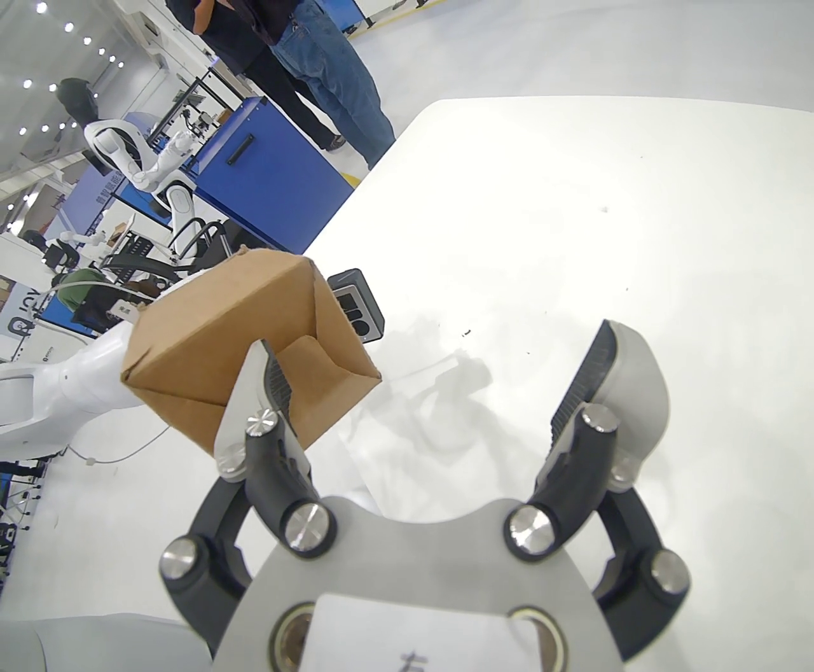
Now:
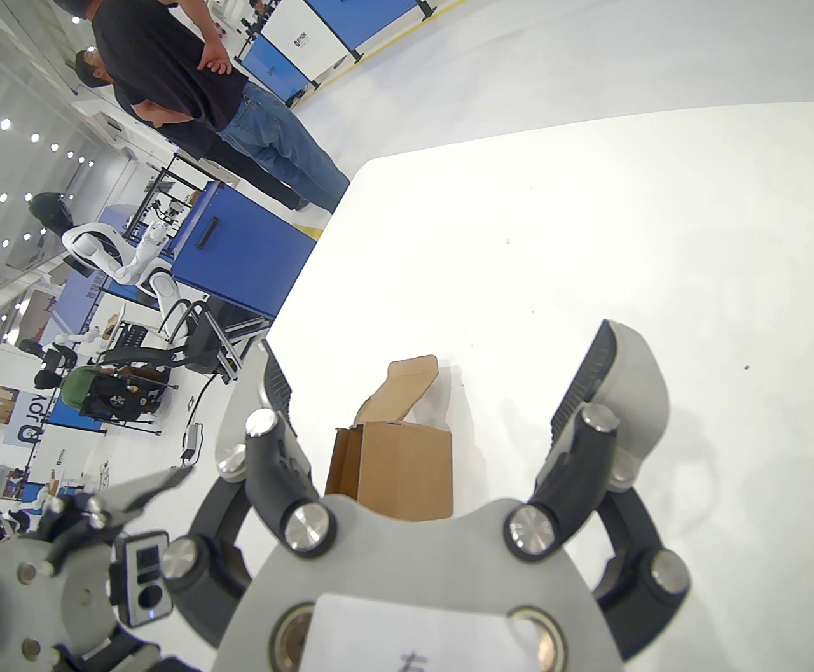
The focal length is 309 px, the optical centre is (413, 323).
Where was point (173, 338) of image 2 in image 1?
[181, 258]
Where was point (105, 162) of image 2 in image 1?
[135, 66]
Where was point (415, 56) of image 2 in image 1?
[486, 12]
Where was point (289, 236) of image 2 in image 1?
[326, 173]
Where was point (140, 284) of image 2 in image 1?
[156, 193]
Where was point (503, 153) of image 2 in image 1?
[613, 111]
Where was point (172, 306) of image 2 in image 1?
[185, 223]
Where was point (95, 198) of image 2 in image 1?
[119, 101]
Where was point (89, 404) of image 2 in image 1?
[83, 312]
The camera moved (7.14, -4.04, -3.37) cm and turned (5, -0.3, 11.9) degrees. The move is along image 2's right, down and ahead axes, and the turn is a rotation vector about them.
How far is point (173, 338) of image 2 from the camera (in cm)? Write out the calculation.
In image 1: (181, 258)
Lens distortion: too large to triangulate
Depth by eye ≈ 213.2 cm
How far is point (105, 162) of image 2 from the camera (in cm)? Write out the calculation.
In image 1: (135, 66)
Lens distortion: too large to triangulate
Depth by eye ≈ 436.7 cm
